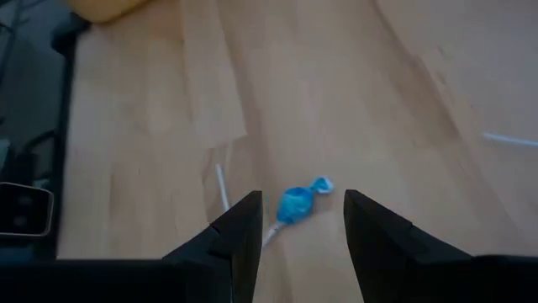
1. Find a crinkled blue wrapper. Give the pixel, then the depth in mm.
(x=295, y=204), 178mm
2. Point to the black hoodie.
Can't see any black hoodie
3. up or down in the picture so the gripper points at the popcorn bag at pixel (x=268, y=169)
Not visible
